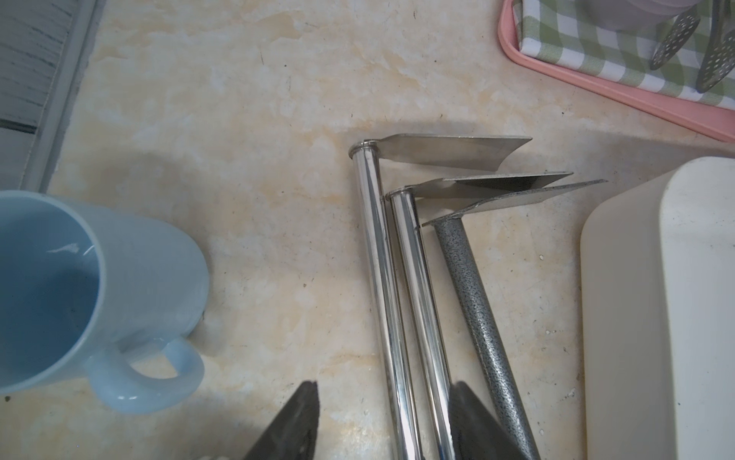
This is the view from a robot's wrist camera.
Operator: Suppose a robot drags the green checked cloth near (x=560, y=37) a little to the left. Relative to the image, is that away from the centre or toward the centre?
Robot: toward the centre
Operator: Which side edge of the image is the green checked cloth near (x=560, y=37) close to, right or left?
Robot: right
